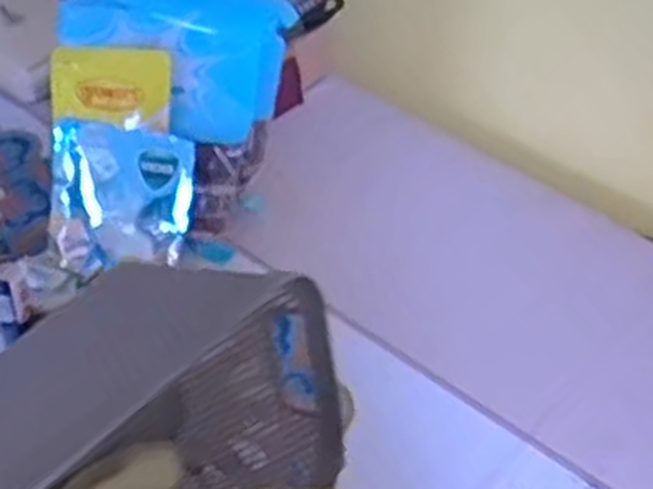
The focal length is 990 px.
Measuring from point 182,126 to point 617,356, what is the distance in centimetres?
42.1

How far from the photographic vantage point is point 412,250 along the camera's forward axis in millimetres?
901

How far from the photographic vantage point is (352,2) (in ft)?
3.938

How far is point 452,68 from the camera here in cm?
114.8

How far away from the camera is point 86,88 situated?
0.849 metres

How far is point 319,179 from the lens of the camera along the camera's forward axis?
3.294 feet

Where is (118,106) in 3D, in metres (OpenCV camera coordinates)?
(-0.175, -0.118, 0.849)

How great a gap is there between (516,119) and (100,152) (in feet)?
1.636

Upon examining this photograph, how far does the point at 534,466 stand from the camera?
782 millimetres

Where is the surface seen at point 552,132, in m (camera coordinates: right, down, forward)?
(0.257, -0.127, 1.096)

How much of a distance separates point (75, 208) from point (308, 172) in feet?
0.818

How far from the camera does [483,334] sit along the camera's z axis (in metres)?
0.855

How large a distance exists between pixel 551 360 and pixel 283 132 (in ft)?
1.301

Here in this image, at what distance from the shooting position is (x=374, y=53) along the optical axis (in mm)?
1220

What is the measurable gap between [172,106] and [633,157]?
1.580ft

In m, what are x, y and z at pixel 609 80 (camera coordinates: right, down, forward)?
(0.288, -0.168, 0.979)

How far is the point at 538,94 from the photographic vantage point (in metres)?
1.077
